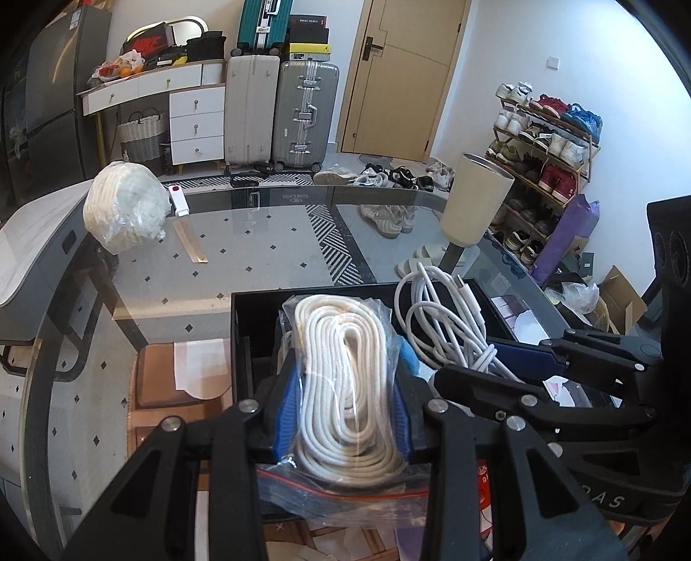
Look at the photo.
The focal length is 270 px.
Where in the image do you see the cream cup, and how far from the camera (in feet)?
(477, 199), 1.0 feet
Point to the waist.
The camera can't see the waist from here.
